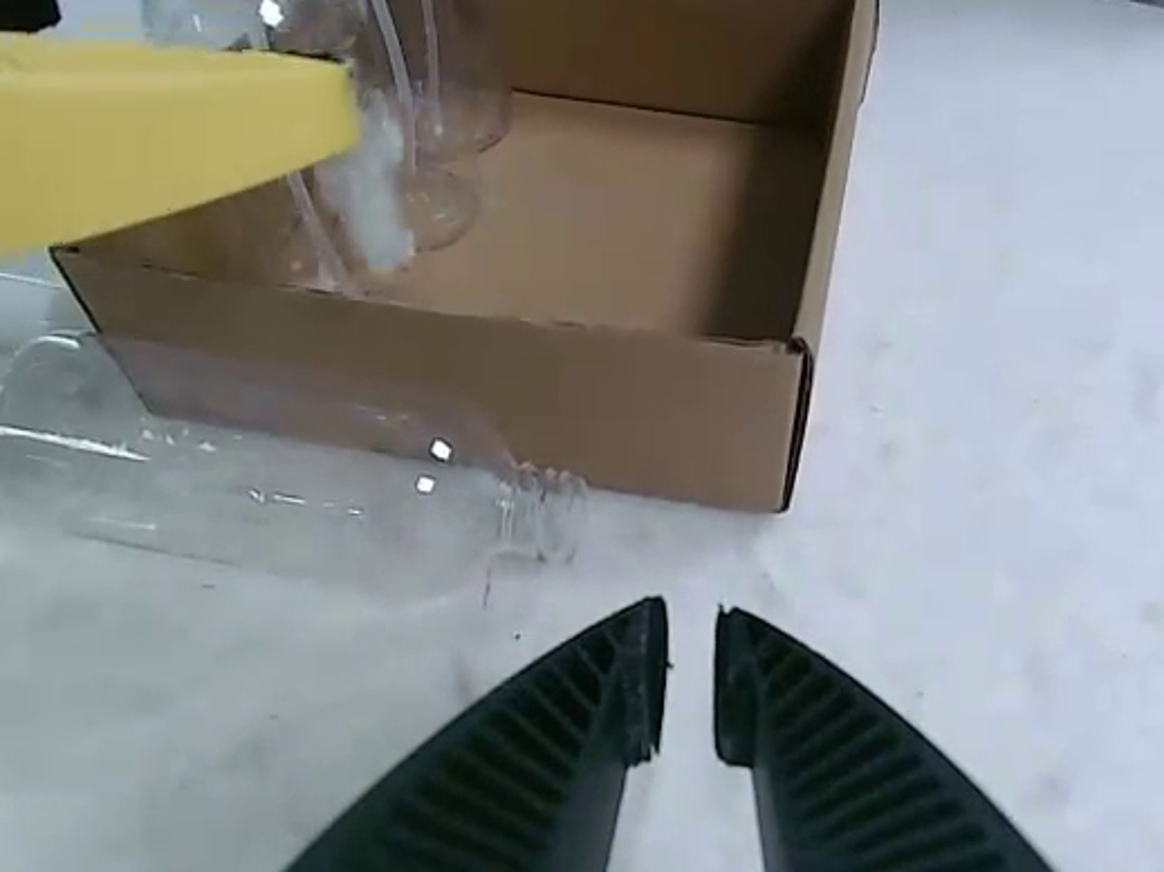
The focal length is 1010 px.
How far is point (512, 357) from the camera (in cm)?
19.7
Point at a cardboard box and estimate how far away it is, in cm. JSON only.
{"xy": [626, 308], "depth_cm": 26.4}
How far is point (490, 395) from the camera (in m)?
0.207
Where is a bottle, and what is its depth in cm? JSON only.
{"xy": [391, 496], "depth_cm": 22.8}
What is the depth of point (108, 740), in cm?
19.2
